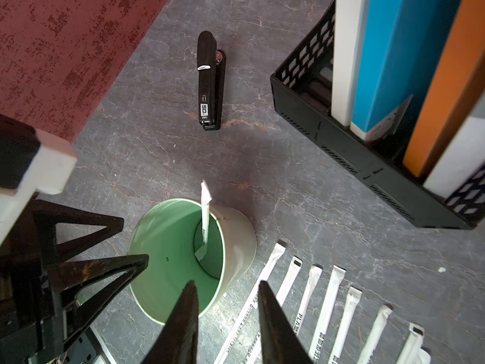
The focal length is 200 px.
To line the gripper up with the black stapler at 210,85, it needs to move 3.5 cm to the left.
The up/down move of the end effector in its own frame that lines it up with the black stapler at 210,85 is 6.5 cm up.
